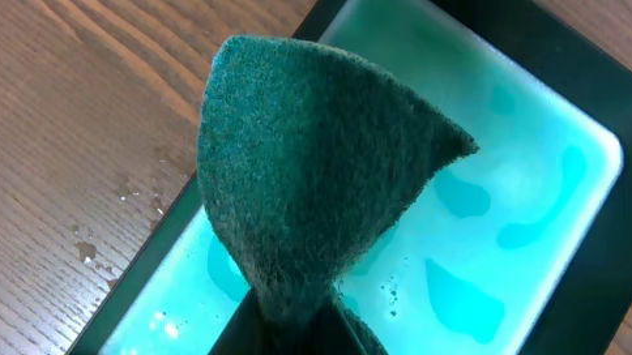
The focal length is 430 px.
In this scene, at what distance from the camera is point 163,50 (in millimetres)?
203

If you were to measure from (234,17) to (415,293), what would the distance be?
0.544 feet

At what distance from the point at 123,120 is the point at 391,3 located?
14.7 centimetres

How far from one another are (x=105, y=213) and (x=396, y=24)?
17.3 centimetres

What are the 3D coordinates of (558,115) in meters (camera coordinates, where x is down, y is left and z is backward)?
(-0.033, -0.128, -0.232)

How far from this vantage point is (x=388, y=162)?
0.089 metres

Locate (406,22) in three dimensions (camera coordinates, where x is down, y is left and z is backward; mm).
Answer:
(-80, -47, -219)

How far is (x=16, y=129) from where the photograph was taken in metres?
0.190

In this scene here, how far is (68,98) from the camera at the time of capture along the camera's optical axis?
195mm

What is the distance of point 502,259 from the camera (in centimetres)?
22.6

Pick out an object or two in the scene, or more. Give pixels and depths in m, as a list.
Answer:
- teal dish (520, 175): 0.229 m
- sponge (311, 162): 0.085 m

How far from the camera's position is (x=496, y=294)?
0.737 feet

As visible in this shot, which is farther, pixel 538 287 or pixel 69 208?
pixel 538 287

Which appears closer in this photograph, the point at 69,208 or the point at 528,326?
the point at 69,208

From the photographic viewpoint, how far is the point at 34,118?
19.2 cm

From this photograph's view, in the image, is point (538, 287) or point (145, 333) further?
point (538, 287)

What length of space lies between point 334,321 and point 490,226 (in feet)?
0.563

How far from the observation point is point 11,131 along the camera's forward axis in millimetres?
190
